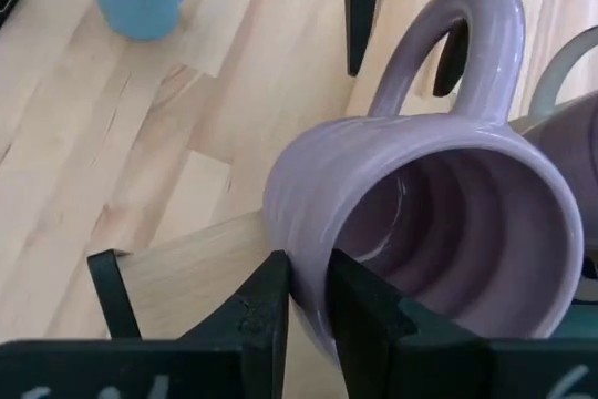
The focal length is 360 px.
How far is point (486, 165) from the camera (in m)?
0.117
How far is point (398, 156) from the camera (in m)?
0.088
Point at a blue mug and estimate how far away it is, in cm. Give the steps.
Location: (142, 18)
Edges: (107, 20), (178, 20)
Size in pixels = 178 - 107 = 71 px
True size ≈ 6.5 cm
Depth = focal length · true size / size in pixels = 360 · 6.5 / 71 = 33.0 cm
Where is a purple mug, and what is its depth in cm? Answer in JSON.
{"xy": [425, 192], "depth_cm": 15.0}
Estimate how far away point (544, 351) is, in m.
0.034
